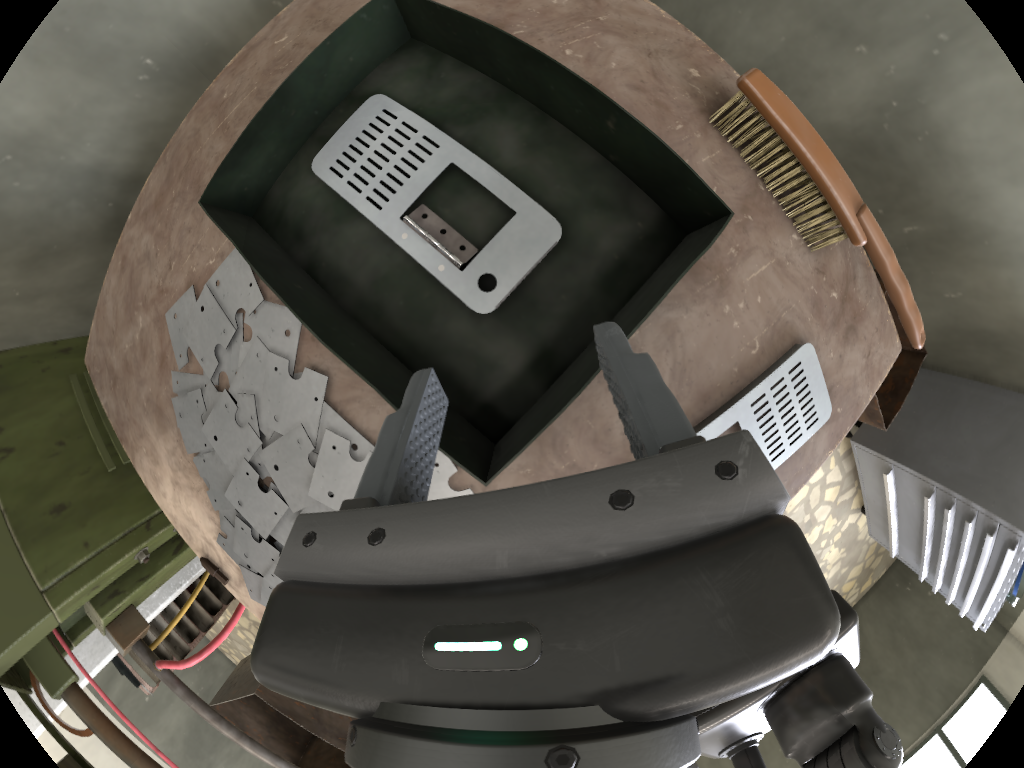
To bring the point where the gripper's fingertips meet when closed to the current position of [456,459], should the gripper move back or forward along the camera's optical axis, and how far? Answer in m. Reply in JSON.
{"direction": "forward", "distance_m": 0.044}

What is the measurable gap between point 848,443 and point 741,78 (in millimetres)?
1606

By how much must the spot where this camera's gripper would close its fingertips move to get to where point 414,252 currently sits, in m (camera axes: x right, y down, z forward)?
(-0.070, -0.084, 0.078)

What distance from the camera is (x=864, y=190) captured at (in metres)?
0.616

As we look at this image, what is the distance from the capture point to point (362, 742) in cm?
2.9

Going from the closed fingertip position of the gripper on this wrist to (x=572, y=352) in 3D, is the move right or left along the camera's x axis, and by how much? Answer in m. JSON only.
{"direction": "right", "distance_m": 0.041}

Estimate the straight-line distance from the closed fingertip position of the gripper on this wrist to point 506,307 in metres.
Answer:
0.103

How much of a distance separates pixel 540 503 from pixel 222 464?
1.244 ft

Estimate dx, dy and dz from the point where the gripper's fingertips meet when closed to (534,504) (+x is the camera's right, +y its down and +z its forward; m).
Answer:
(0.002, 0.031, -0.090)

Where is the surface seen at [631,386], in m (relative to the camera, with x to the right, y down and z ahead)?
(0.036, 0.001, 0.105)

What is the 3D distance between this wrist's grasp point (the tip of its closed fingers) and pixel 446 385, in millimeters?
116

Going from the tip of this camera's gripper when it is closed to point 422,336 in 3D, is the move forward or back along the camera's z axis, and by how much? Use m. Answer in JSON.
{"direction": "forward", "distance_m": 0.098}

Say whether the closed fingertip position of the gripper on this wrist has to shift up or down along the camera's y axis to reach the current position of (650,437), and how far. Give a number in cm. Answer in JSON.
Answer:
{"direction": "down", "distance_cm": 2.2}

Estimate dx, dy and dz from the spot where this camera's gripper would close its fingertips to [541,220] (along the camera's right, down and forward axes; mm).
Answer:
(18, -103, 71)

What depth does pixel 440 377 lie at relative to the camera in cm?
25.8

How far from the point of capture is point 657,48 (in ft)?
0.650

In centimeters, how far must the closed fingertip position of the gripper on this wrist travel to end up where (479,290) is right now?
10.1

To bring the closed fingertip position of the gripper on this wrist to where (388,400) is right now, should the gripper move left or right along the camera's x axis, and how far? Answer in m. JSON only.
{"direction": "left", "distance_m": 0.071}

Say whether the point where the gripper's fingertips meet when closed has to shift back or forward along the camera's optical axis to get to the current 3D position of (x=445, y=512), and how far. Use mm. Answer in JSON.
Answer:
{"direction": "back", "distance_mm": 85}

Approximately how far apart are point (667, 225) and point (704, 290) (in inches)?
2.24
